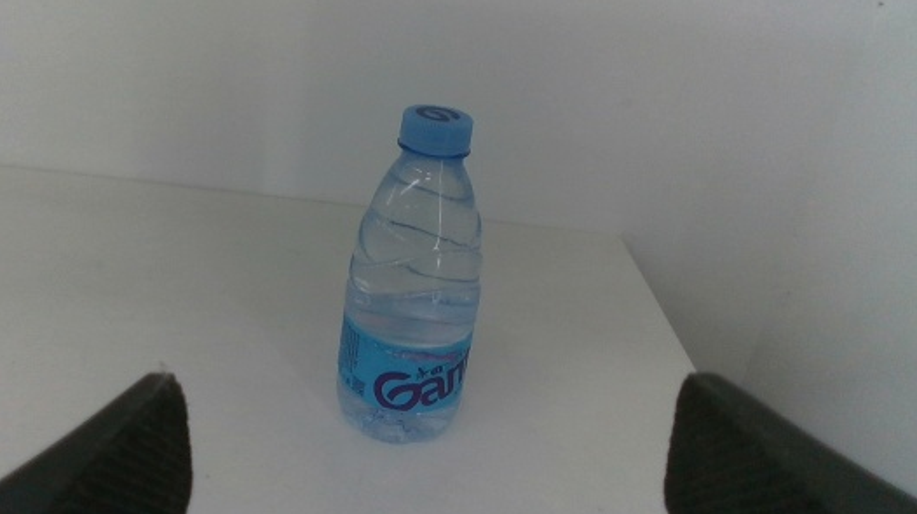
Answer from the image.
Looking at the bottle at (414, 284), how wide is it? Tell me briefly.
Approximately 0.062 meters.
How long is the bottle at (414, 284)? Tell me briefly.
Roughly 0.164 meters.
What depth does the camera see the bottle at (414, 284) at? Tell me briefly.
Its depth is about 0.354 meters.
